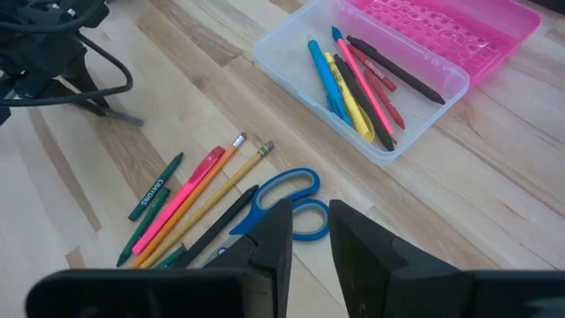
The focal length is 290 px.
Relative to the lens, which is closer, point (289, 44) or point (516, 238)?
point (516, 238)

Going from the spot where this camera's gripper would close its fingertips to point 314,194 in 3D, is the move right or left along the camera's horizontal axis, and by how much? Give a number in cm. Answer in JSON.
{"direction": "right", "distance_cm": 2.2}

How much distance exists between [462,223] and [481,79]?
17.7 cm

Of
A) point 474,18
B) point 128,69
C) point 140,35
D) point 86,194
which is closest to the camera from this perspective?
point 86,194

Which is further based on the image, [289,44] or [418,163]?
[289,44]

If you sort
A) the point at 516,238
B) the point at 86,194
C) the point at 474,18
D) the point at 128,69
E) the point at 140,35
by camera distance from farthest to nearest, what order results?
the point at 140,35 → the point at 128,69 → the point at 474,18 → the point at 86,194 → the point at 516,238

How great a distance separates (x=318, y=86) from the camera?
1.138ft

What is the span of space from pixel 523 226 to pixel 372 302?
272 millimetres

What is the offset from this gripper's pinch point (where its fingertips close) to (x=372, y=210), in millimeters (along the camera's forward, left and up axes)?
(167, -77, -29)

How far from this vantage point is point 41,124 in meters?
0.376

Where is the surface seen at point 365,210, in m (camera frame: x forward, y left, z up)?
(0.277, -0.080, -0.048)

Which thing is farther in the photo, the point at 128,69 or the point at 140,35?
the point at 140,35

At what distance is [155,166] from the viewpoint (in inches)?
12.83

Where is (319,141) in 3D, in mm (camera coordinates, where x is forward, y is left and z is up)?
(316, -40, 21)

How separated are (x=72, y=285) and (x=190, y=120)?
1.093ft

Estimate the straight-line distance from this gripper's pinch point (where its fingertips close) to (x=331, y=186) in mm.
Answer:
187

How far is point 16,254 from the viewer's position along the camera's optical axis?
0.297 metres

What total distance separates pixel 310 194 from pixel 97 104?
29.6 cm

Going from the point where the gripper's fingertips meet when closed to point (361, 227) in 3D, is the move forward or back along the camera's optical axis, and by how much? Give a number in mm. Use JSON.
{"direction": "back", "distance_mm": 29}

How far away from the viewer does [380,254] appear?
2.53 inches

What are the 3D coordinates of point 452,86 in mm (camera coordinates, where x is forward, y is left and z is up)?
(301, -180, 79)

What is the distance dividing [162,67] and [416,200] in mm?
362

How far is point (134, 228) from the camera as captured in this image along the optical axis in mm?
295

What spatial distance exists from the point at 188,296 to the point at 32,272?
36.1cm

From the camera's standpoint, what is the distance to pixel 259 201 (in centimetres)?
28.7

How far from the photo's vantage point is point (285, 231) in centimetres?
7.7

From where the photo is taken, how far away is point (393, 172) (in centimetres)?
29.1
